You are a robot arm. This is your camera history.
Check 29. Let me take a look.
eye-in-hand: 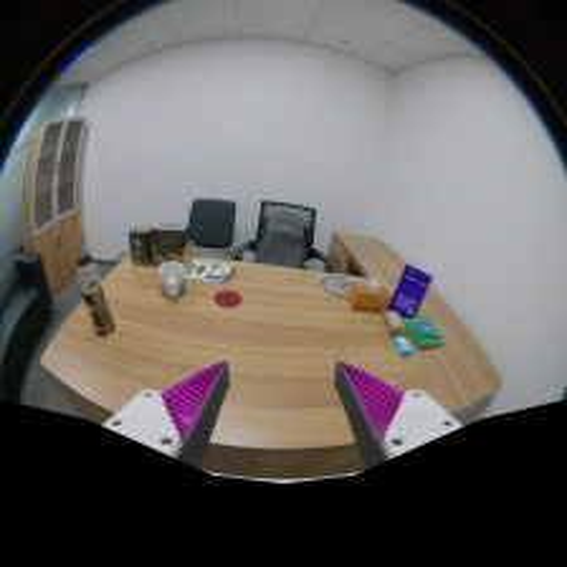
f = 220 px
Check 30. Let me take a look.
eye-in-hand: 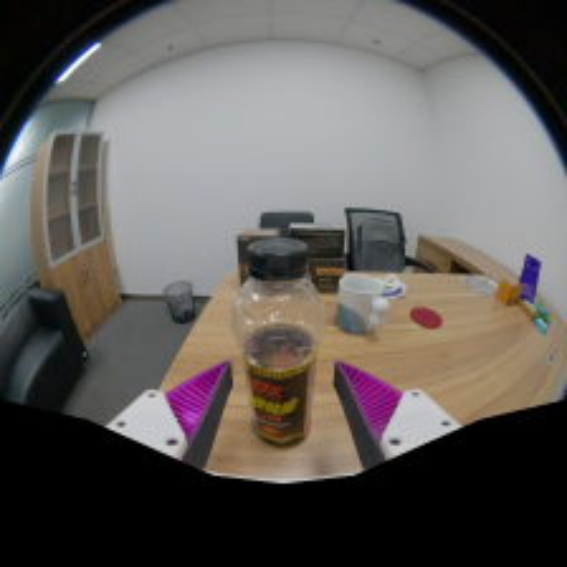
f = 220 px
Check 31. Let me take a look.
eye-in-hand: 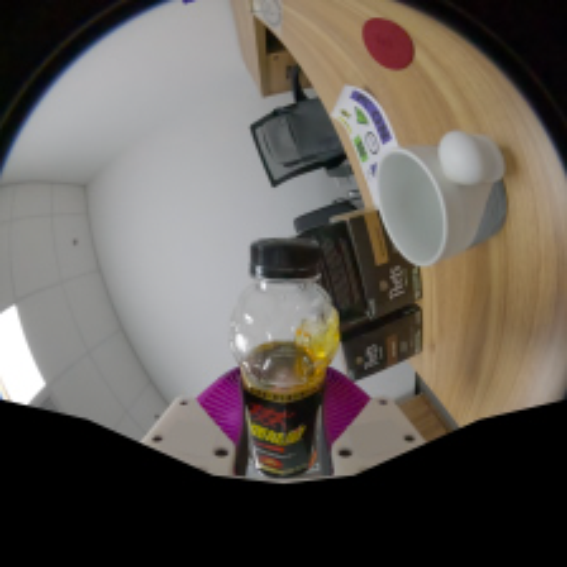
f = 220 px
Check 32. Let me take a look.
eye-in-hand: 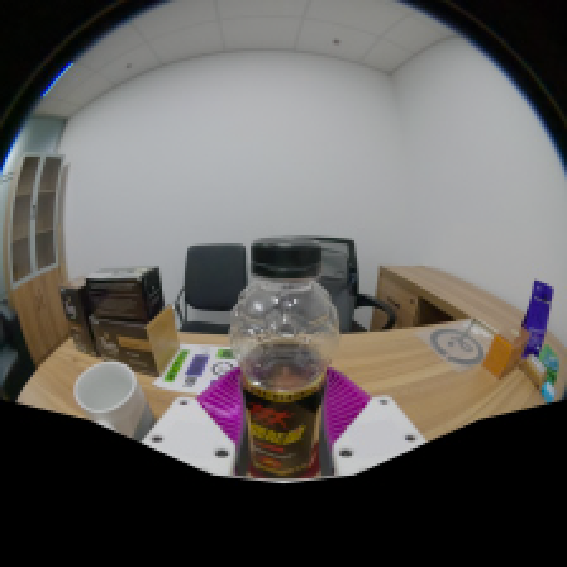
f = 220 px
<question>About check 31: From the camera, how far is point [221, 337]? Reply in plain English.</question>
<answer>The distance between the lens and point [221, 337] is 1.68 m.</answer>
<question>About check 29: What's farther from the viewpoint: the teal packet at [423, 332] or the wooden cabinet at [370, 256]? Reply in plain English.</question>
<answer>Measured from the camera, the farther of the teal packet at [423, 332] and the wooden cabinet at [370, 256] is the wooden cabinet.</answer>
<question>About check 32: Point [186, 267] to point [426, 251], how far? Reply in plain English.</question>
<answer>The distance of point [186, 267] from point [426, 251] is about 1.63 m.</answer>
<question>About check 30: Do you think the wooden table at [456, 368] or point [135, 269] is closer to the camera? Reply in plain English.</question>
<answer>Of the wooden table at [456, 368] and point [135, 269], the one in front from the camera's view is the wooden table at [456, 368].</answer>
